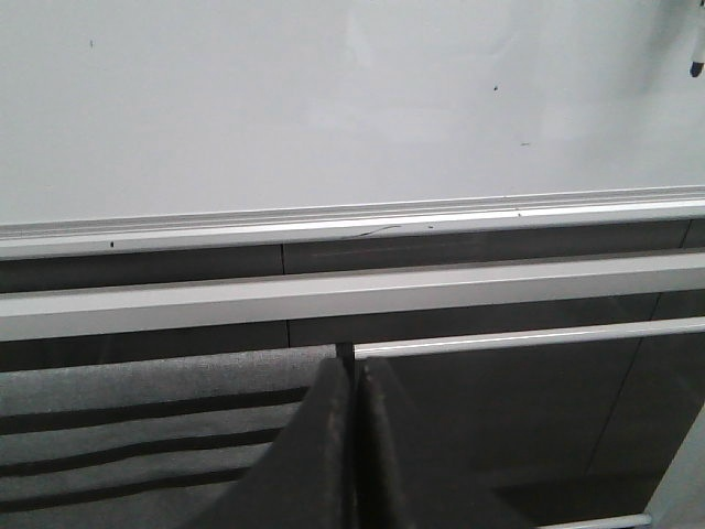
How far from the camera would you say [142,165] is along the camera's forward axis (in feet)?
0.85

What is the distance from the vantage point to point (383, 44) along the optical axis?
0.781 feet

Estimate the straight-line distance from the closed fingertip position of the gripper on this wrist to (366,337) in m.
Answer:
0.23

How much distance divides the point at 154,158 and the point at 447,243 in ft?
0.53

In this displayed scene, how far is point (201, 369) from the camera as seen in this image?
0.34m

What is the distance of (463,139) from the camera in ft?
0.89

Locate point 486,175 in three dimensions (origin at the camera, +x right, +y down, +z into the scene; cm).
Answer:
(7.0, -3.5, 28.4)

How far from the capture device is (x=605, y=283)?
33.1 cm

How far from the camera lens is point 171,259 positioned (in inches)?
11.66

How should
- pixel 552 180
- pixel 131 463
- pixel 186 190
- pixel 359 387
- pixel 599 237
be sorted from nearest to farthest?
pixel 359 387 < pixel 186 190 < pixel 552 180 < pixel 599 237 < pixel 131 463

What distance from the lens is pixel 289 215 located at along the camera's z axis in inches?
11.20

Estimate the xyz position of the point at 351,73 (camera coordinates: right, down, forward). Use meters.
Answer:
(-0.001, -0.076, 0.244)

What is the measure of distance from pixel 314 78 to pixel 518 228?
142 mm

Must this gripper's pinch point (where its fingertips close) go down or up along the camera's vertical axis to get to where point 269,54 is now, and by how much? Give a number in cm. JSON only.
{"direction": "up", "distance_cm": 11.4}

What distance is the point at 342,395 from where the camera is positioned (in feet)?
0.31

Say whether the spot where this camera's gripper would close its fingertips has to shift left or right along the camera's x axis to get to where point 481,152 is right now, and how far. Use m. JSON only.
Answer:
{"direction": "right", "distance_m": 0.066}

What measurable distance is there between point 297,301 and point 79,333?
0.397 ft

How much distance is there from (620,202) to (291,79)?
0.632ft

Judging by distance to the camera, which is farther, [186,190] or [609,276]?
[609,276]

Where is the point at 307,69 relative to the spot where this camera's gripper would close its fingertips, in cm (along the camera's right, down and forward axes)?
(-2.0, -10.9, 12.5)

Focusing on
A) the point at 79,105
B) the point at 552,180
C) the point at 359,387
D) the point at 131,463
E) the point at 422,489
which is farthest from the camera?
the point at 131,463

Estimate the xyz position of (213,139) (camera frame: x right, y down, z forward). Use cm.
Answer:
(-6.6, -4.8, 25.5)

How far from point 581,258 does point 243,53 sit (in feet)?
0.75

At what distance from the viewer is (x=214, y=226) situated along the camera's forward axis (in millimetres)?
282

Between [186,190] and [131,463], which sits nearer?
[186,190]

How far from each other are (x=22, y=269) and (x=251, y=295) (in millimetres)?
119
